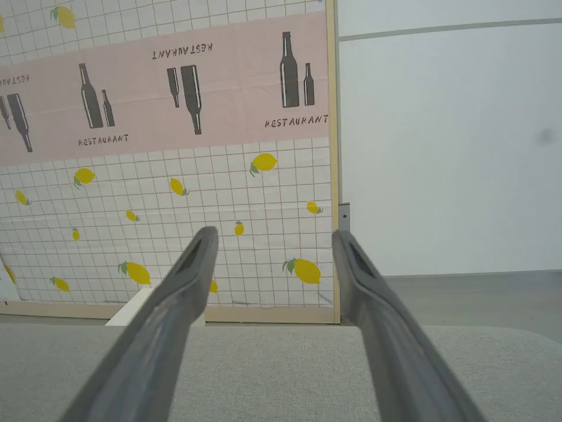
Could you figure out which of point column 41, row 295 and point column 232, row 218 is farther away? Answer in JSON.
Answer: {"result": "point column 41, row 295"}
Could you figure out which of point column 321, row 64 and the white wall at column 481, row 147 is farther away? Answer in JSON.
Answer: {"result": "white wall at column 481, row 147"}
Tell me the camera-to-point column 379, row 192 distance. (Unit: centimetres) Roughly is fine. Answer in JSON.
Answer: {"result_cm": 99}
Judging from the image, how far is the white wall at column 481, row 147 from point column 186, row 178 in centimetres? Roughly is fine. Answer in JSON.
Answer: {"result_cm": 91}
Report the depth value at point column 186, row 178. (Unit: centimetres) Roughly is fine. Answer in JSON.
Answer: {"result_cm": 86}
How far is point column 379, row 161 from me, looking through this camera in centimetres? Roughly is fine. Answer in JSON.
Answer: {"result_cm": 96}
